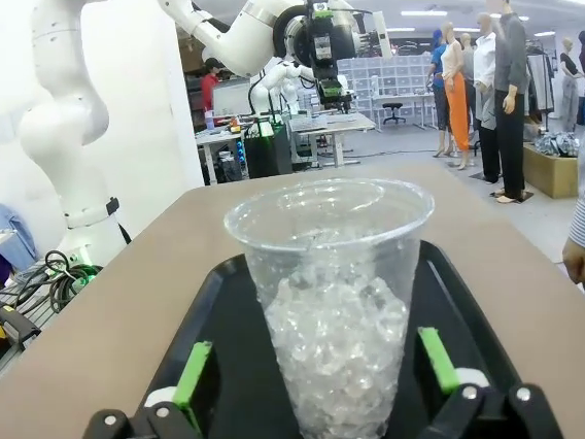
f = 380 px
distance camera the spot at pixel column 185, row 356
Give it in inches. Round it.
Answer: 11 in
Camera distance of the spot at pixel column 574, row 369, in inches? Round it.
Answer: 7 in
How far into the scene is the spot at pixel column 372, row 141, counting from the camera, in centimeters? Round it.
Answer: 519 cm
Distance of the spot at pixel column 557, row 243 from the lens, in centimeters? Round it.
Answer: 217 cm
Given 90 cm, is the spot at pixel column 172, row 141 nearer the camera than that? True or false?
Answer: false
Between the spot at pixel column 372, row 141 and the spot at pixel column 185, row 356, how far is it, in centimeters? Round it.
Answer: 519 cm
